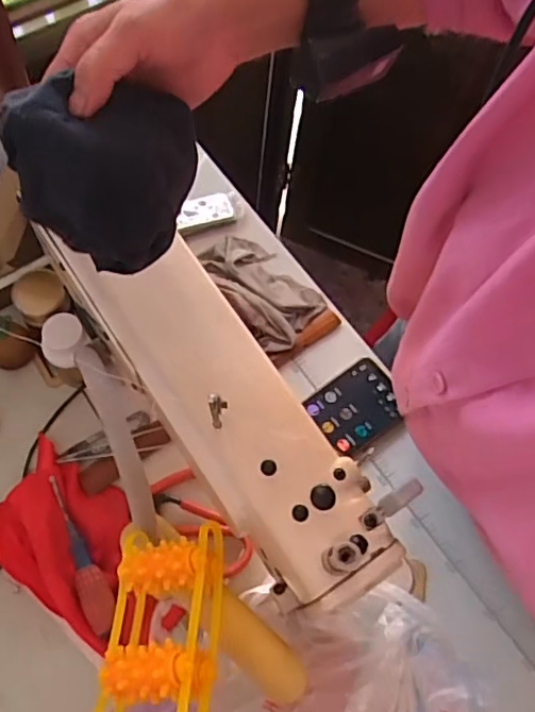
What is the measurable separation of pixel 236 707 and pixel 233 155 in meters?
0.98

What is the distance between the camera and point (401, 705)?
18.88 inches

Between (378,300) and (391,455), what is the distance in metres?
0.90

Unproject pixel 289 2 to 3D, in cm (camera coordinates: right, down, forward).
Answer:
(1.3, -21.3, 36.7)

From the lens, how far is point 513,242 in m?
0.29

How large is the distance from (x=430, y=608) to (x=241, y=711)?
0.20m

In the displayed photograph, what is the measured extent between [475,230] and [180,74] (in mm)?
195

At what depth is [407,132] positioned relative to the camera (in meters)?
1.27

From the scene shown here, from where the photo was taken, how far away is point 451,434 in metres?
0.36

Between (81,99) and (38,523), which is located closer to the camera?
(81,99)

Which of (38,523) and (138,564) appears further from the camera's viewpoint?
(38,523)

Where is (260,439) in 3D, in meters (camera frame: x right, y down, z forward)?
(-0.006, 0.055, 0.417)

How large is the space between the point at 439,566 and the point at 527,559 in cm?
28.1

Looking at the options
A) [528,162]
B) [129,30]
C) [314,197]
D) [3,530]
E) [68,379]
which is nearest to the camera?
[528,162]

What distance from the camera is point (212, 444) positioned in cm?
42.8

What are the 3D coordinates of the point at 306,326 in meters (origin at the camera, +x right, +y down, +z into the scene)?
(0.042, -0.033, 0.683)

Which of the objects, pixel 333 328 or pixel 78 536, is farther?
pixel 333 328

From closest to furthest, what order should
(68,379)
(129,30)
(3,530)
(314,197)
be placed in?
(129,30) < (3,530) < (68,379) < (314,197)

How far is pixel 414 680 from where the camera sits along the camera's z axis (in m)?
0.48

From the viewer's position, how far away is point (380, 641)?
0.49m

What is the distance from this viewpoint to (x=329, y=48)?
14.52 inches

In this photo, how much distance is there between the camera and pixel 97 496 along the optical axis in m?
0.59
